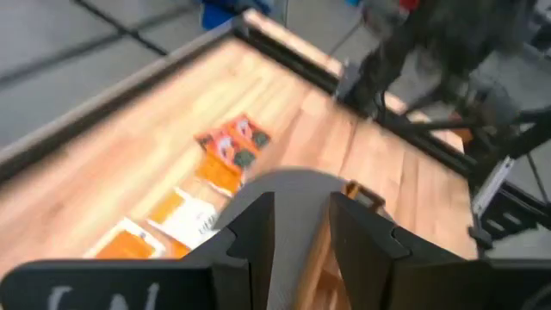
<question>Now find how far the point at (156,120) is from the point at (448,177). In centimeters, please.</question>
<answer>68.6 cm.</answer>
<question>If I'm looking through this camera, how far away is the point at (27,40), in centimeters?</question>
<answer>152.9 cm.</answer>
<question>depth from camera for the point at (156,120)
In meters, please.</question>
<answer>0.474 m.</answer>
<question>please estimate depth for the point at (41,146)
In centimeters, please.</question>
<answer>36.4 cm.</answer>
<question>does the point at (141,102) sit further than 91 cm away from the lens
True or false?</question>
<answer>False.</answer>
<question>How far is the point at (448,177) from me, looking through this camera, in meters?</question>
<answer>0.700 m.</answer>
